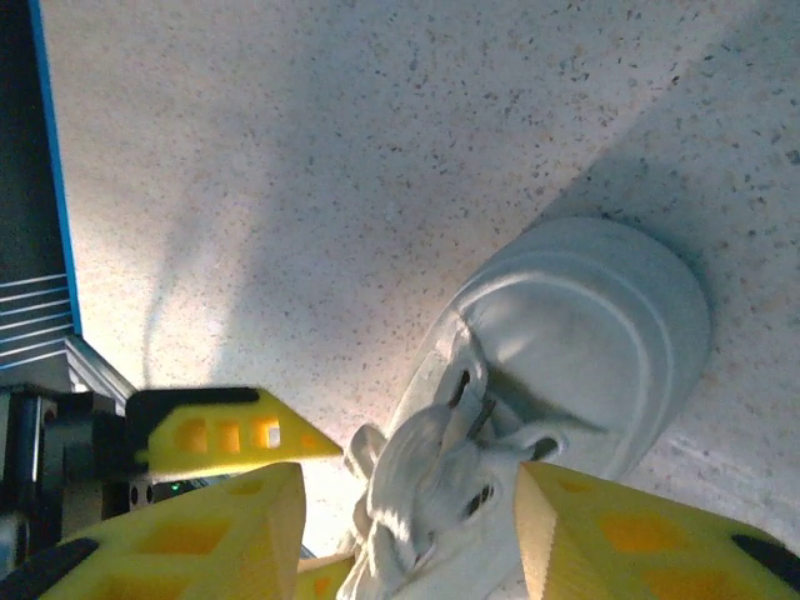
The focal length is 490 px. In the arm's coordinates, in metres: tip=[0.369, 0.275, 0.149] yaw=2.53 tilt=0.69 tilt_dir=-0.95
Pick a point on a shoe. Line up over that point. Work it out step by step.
Shoe: pixel (588, 313)
Spot straight below the gripper: (569, 359)
Offset right in the picture ≈ 0.004 m
Offset up in the picture ≈ 0.016 m
Picture right, in the arm's axes = (cos(yaw), sin(yaw)) = (cos(2.53), sin(2.53)) = (-0.819, 0.574)
Picture up, in the arm's axes = (-sin(yaw), cos(yaw)) = (-0.574, -0.819)
Move = offset right · picture right + offset up · picture up = 0.004 · (-0.819, 0.574) + 0.016 · (-0.574, -0.819) = (-0.012, -0.011) m
Target = tip + move = (0.369, 0.275) + (-0.012, -0.011) = (0.357, 0.264) m
Distance to move = √((-0.012)² + (-0.011)²) = 0.016 m
Lined up before the move (within 0.02 m)? 0.016 < 0.02, so yes
